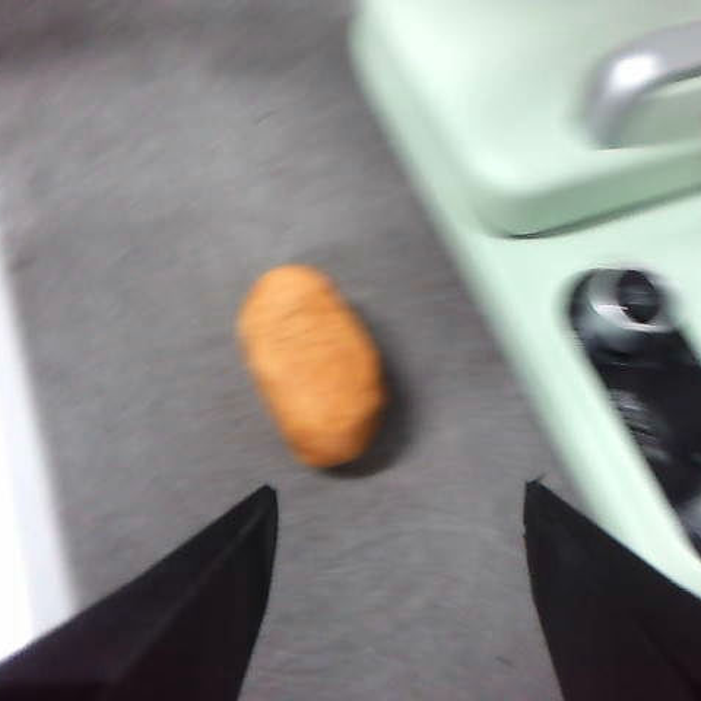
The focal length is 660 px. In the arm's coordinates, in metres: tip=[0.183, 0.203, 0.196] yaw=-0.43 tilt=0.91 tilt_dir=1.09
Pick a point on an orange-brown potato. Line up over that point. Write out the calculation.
Orange-brown potato: pixel (310, 354)
Where the gripper would land: (365, 634)
Error right in the image ≈ -0.028 m
Error up in the image ≈ 0.098 m
Image right, in the arm's axes = (cos(yaw), sin(yaw)) = (cos(-0.43), sin(-0.43)) = (0.909, -0.417)
Image up, in the arm's axes = (-sin(yaw), cos(yaw)) = (0.417, 0.909)
Move = error right × image right + error up × image up = -0.028 × (0.909, -0.417) + 0.098 × (0.417, 0.909) = (0.015, 0.101) m
Goal = tip + move = (0.183, 0.203) + (0.015, 0.101) = (0.198, 0.304) m
Length of the move = √(0.015² + 0.101²) = 0.102 m
Lined up before moving (within 0.02 m)? 0.102 ≥ 0.02, so no
